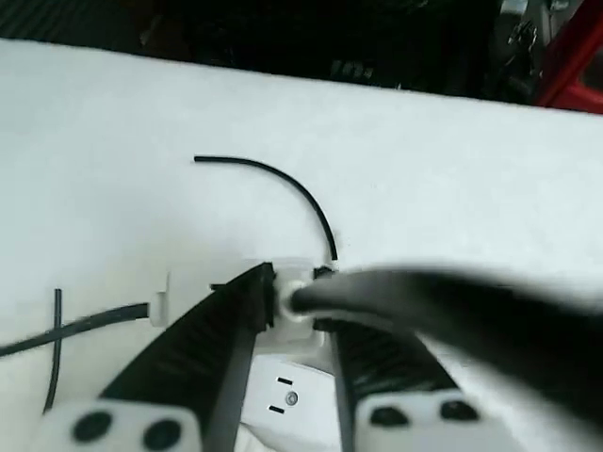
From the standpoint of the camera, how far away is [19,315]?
243mm

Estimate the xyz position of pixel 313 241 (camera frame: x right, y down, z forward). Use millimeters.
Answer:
(10, 13, 249)

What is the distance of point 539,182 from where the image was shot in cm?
25.9

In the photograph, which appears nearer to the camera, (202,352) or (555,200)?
(202,352)

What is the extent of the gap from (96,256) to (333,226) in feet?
0.465

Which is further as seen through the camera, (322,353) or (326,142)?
(326,142)

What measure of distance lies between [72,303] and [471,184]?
244mm

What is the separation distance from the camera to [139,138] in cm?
29.5

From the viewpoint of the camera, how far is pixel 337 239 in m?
0.249

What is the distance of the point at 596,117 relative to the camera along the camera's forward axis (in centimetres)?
27.9

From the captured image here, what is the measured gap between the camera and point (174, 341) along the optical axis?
0.102m

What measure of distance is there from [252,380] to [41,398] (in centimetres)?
11.7

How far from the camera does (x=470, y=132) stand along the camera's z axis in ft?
0.916

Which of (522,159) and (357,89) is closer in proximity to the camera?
(522,159)

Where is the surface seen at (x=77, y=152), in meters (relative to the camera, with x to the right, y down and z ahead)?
(-0.150, -0.047, 0.295)

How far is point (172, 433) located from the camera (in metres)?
0.075

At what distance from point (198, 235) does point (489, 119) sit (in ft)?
0.666
